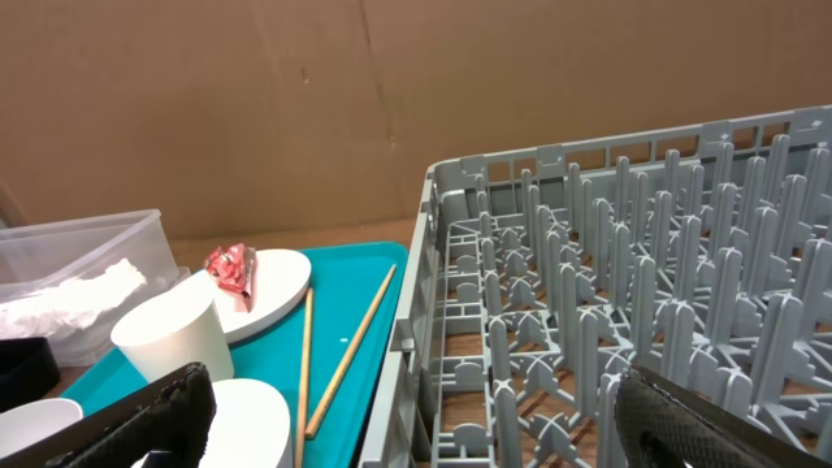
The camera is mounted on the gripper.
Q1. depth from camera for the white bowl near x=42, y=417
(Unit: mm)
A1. 328

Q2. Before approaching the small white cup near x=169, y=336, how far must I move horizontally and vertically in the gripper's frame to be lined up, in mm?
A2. 182 to the left, then 129 down

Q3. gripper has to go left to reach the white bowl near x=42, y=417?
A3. Yes

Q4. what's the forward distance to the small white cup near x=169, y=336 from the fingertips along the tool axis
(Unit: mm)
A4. 179

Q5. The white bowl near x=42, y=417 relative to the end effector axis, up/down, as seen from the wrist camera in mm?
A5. 198 down

